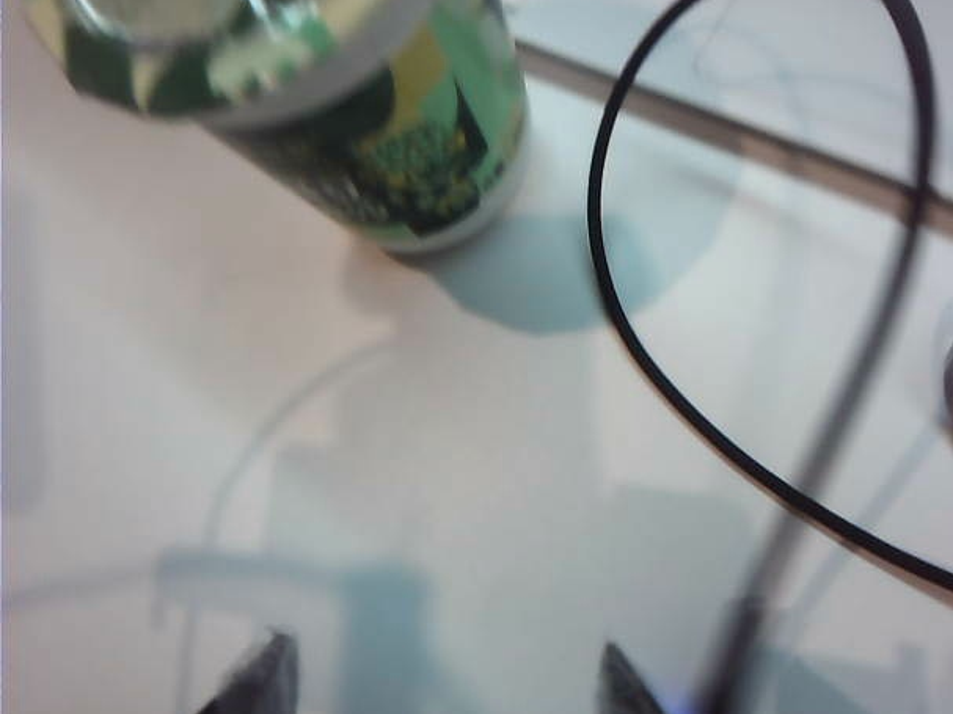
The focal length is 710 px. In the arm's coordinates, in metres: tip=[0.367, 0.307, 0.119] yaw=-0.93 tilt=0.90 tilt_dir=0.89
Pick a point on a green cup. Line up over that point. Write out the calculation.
Green cup: pixel (393, 137)
Going straight down, the gripper lands at: (577, 628)
Gap right in the image ≈ -0.021 m
Gap up in the image ≈ 0.093 m
Image right, in the arm's axes = (cos(yaw), sin(yaw)) = (cos(-0.93), sin(-0.93)) = (0.598, -0.802)
Image up, in the arm's axes = (-sin(yaw), cos(yaw)) = (0.802, 0.598)
Move = gap right × image right + gap up × image up = -0.021 × (0.598, -0.802) + 0.093 × (0.802, 0.598) = (0.062, 0.072) m
Target = tip + move = (0.367, 0.307) + (0.062, 0.072) = (0.429, 0.379) m
Distance to move = √(0.062² + 0.072²) = 0.095 m
Lined up already (within 0.02 m)? 0.095 ≥ 0.02, so no
